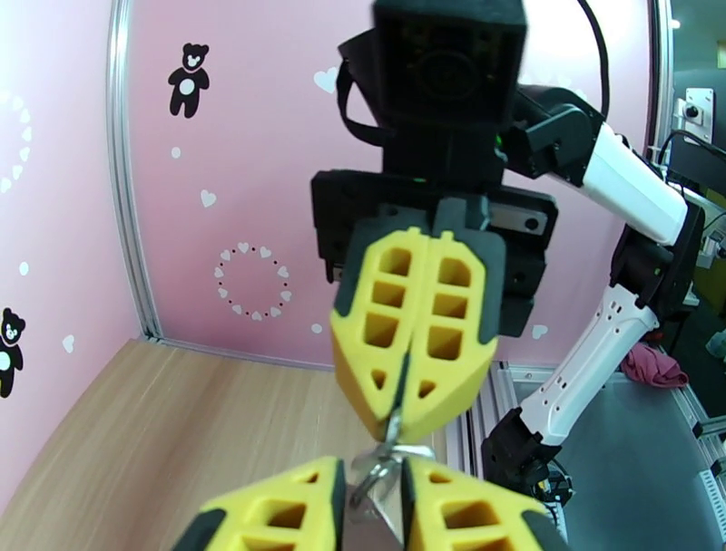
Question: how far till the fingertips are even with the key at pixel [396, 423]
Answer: 0.5 in

